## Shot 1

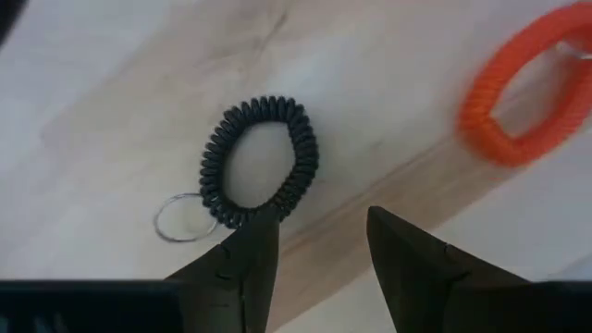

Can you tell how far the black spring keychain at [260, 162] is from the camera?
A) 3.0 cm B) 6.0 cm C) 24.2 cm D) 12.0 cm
D

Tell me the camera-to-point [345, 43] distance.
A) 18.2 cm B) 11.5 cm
B

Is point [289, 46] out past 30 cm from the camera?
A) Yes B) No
B

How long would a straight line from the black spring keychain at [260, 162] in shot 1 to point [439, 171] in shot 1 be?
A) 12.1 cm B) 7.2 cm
B

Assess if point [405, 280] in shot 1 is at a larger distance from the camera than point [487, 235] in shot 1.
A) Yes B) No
B

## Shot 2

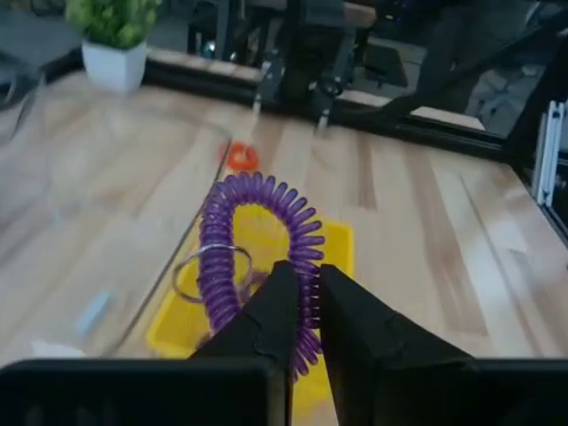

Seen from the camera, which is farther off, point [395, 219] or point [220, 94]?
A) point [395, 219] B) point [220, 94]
B

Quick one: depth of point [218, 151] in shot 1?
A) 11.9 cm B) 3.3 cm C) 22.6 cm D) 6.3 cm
A

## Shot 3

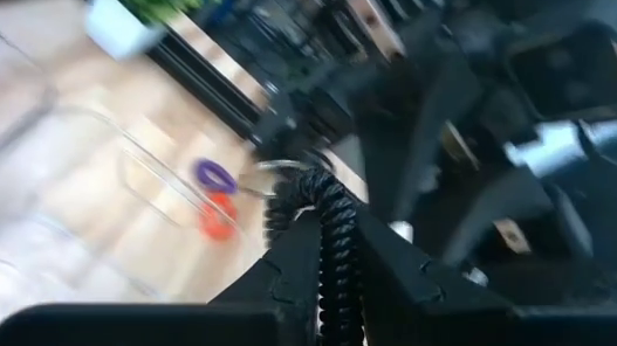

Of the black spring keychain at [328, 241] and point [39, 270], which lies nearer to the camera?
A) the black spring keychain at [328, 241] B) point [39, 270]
A

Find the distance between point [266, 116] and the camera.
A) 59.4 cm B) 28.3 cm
A

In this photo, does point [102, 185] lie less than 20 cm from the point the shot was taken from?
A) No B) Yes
A

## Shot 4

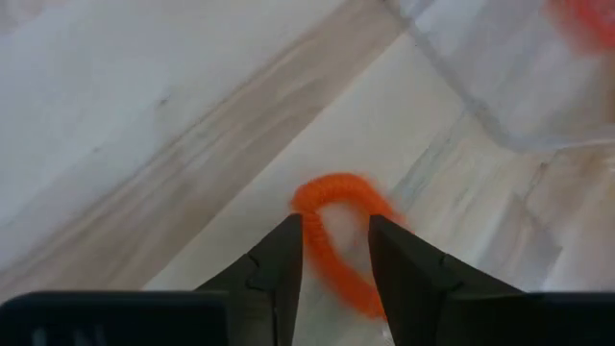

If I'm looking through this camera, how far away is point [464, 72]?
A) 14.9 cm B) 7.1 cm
A

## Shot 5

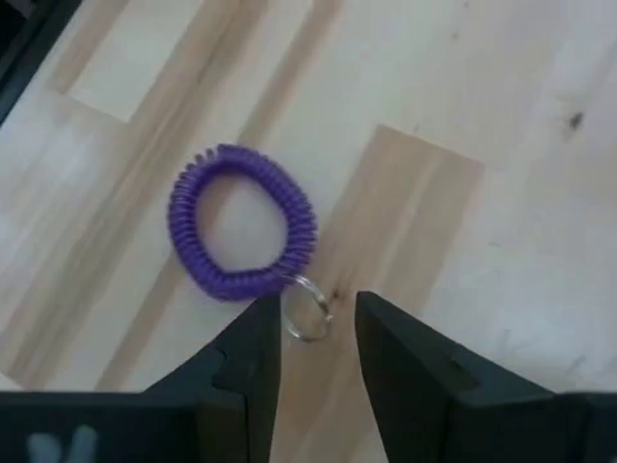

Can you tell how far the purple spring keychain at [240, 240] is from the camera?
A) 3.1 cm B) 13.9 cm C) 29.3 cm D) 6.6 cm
B

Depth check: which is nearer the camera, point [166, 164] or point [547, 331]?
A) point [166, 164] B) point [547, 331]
B

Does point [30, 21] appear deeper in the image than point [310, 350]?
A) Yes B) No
A

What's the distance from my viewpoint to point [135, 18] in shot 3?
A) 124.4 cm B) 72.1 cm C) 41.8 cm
C

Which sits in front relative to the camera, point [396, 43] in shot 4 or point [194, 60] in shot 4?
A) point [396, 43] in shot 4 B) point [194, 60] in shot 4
B

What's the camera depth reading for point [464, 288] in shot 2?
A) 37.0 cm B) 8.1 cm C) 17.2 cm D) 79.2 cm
A

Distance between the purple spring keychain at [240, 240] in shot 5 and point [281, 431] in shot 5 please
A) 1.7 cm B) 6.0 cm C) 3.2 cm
B

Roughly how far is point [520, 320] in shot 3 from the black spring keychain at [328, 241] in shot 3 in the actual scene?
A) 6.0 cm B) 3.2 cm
A

